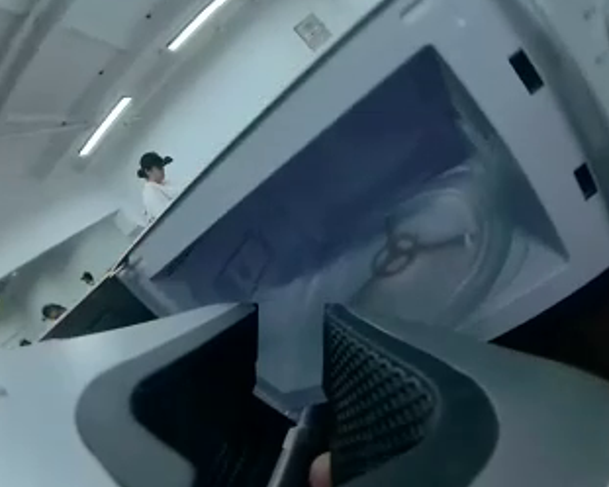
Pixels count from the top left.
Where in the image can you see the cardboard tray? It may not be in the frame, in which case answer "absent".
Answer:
absent
The turntable plate at x=459, y=239 is it farther from camera than the spot at x=333, y=239? Return a boolean. It may not be in the frame, in which case answer "absent".
Answer:
false
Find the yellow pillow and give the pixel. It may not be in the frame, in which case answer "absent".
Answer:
absent
